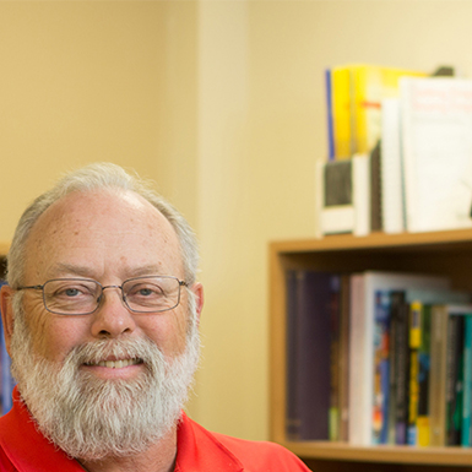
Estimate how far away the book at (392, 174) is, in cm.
227.7
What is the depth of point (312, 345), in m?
2.381
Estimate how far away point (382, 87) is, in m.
2.361
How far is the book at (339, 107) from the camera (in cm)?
238.7
